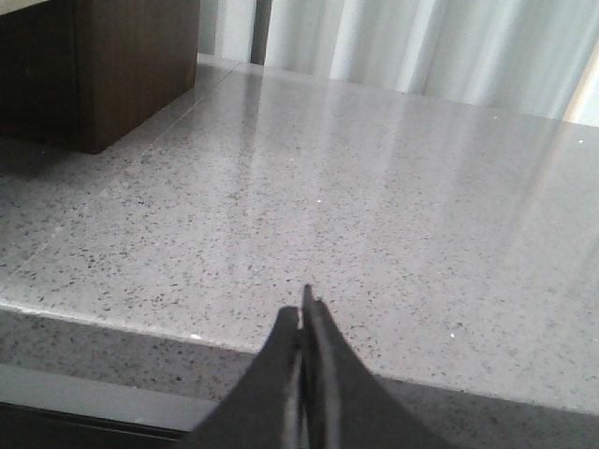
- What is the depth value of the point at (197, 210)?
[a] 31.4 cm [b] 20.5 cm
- [a] 31.4 cm
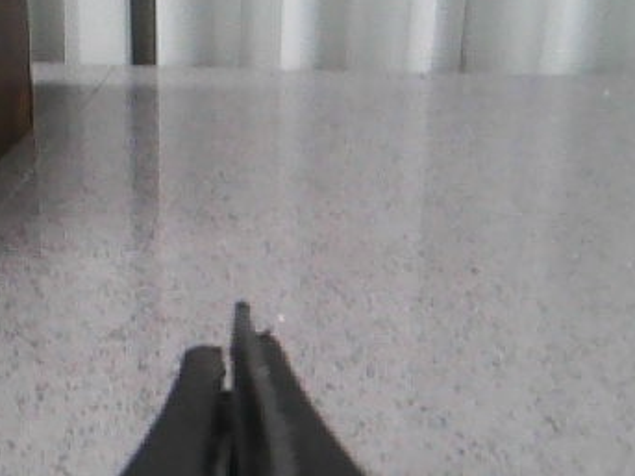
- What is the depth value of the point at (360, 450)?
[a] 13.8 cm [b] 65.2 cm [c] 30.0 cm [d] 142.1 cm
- [c] 30.0 cm
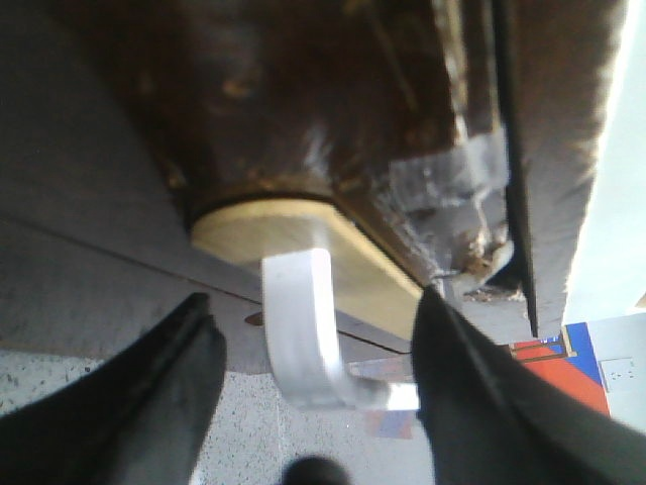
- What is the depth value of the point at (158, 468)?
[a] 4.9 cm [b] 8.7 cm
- [b] 8.7 cm
